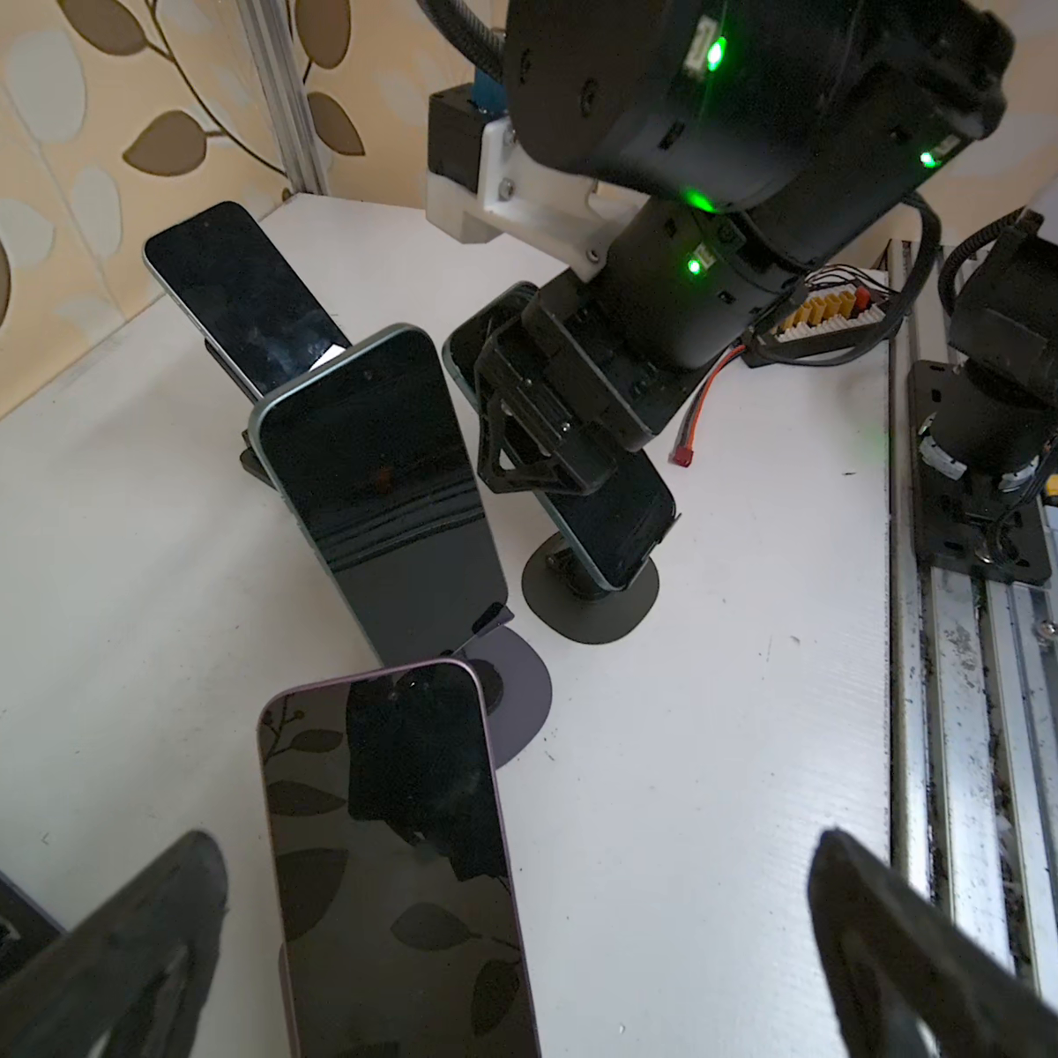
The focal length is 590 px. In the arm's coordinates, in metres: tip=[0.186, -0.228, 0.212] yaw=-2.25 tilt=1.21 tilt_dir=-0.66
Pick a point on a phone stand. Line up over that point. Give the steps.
Phone stand: at (593, 614)
Where the gripper would land: (550, 1009)
Offset right in the picture ≈ 0.034 m
Offset up in the picture ≈ 0.176 m
Picture right, in the arm's axes = (cos(yaw), sin(yaw)) = (cos(-2.25), sin(-2.25)) = (-0.628, -0.778)
Picture up, in the arm's axes = (-sin(yaw), cos(yaw)) = (0.778, -0.628)
Move = offset right * picture right + offset up * picture up = 0.034 * (-0.628, -0.778) + 0.176 * (0.778, -0.628) = (0.116, -0.137) m
New position = tip + move = (0.186, -0.228) + (0.116, -0.137) = (0.302, -0.365) m
Distance to move = sqrt(0.116^2 + (-0.137)^2) = 0.180 m
Lined up before the move (within 0.02 m)? 0.180 >= 0.02, so no
